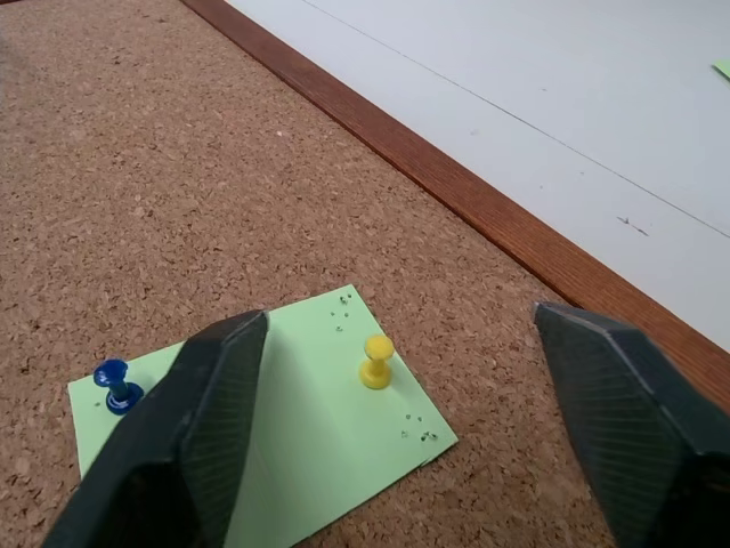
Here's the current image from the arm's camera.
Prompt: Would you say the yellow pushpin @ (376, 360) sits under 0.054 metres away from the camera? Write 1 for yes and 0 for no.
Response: 0

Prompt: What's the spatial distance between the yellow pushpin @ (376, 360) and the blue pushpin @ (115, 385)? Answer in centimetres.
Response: 5 centimetres

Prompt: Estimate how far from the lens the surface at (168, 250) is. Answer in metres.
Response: 0.13 metres

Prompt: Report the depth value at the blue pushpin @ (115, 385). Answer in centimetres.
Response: 9 centimetres

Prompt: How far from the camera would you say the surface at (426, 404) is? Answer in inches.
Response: 4 inches

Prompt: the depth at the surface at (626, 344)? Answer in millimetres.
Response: 74 millimetres

